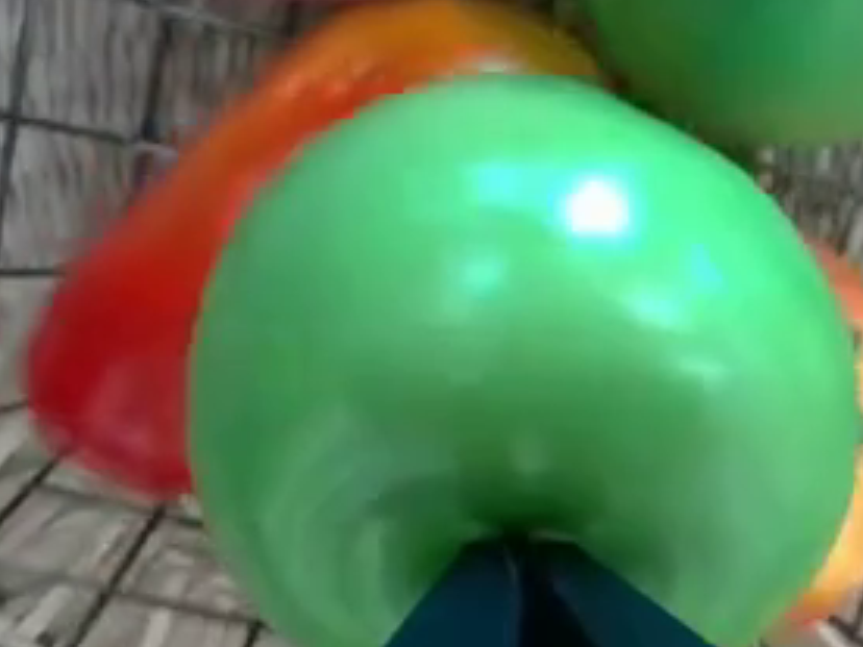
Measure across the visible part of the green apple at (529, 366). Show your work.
Real span ≈ 7.5 cm
Endpoints: (192, 383), (848, 351)
Span in the image = √((848 - 192)² + (383 - 351)²) = 657 px
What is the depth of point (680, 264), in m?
0.10
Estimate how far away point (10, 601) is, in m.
0.24
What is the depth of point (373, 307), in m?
0.10
